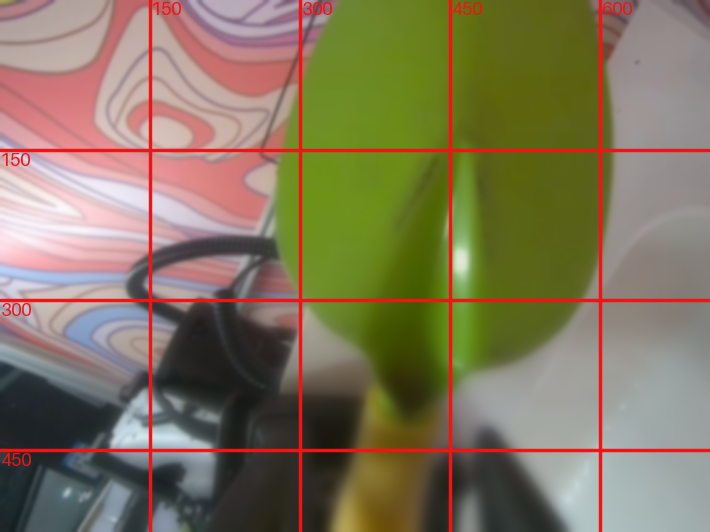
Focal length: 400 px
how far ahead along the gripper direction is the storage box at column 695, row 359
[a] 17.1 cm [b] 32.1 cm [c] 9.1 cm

a

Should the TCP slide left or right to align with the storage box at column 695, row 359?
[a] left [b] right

b

